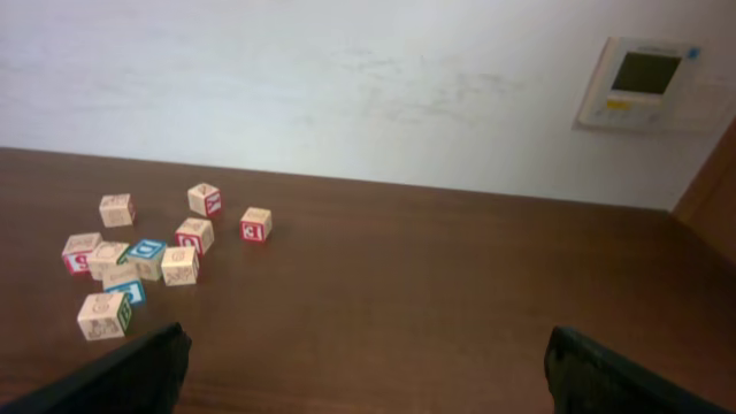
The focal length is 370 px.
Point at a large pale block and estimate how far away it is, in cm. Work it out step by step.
Location: (104, 317)
Opposite edges: (104, 293), (104, 338)
Size in the image = 338 - 293 = 45 px
Actual size ≈ 4.0 cm
Depth = focal length × actual size / size in the image = 370 × 4.0 / 45 = 32.9 cm
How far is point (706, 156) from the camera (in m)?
0.61
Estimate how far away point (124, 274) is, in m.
0.36
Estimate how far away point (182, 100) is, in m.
0.58
